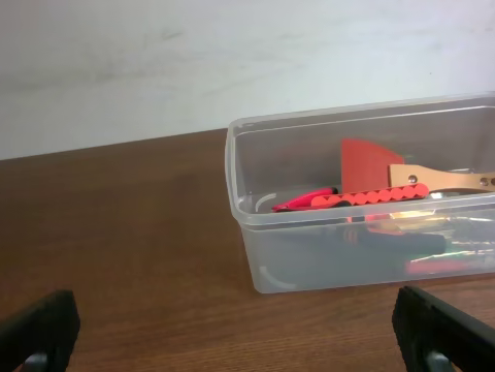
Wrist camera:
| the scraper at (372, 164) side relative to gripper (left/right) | right |
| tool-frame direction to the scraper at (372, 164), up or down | down |
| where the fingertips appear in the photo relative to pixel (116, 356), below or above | above |
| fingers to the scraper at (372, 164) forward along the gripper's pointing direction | 283 mm |
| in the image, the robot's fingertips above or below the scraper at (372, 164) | below |
